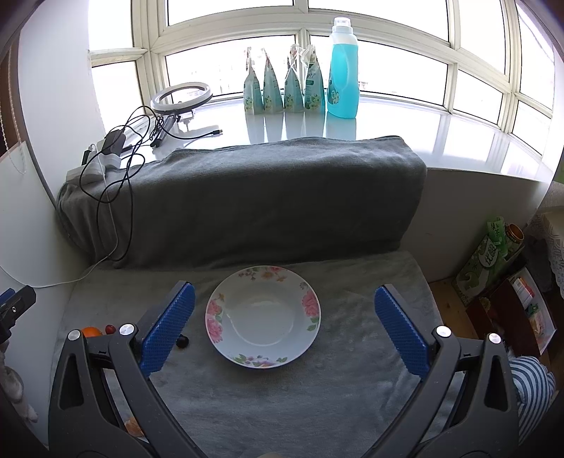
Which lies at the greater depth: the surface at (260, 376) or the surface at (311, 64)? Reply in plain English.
It's the surface at (311, 64).
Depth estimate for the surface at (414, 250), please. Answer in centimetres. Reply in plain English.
48.1 cm from the camera.
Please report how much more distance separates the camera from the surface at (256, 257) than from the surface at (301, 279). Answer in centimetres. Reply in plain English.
by 7.3 cm
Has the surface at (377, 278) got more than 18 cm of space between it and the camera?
Yes.
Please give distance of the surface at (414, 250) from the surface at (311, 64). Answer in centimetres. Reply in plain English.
Approximately 60.3 cm.
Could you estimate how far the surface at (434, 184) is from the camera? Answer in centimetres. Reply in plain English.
Its depth is about 35.4 cm.
